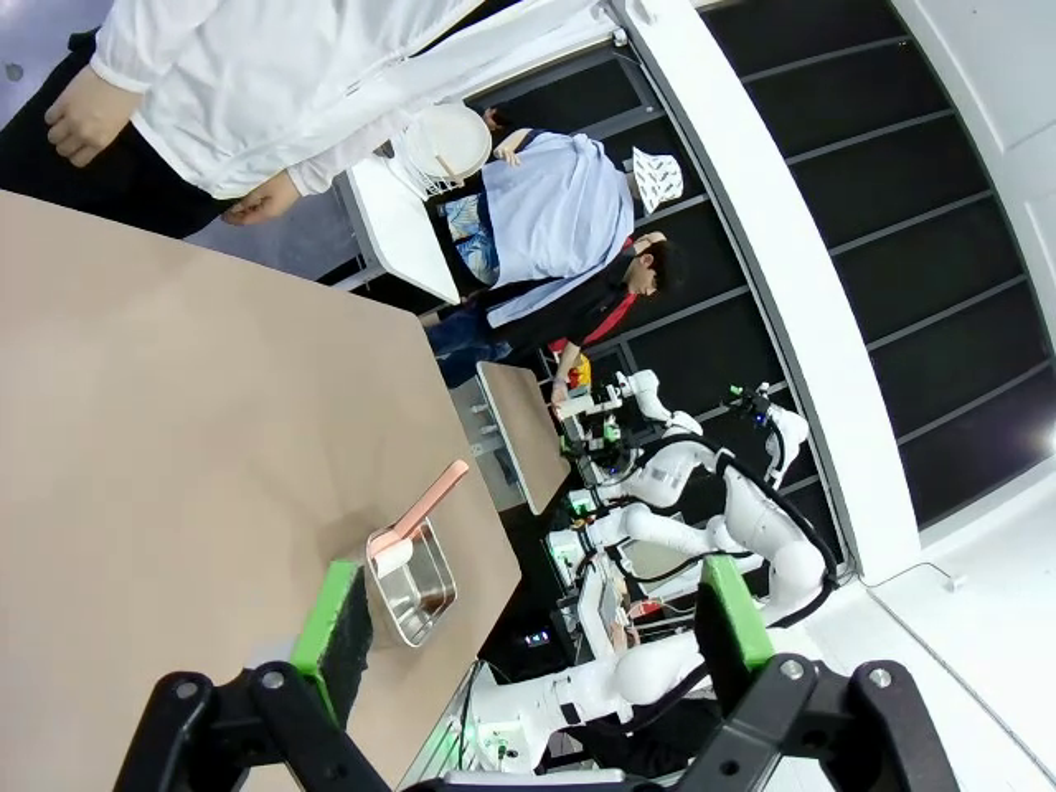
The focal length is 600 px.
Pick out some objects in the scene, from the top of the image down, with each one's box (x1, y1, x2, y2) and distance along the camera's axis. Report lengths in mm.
- white bucket hat: [632, 148, 683, 214]; 2026 mm
- pink handled brush: [366, 460, 469, 578]; 610 mm
- silver metal tray: [366, 518, 457, 648]; 706 mm

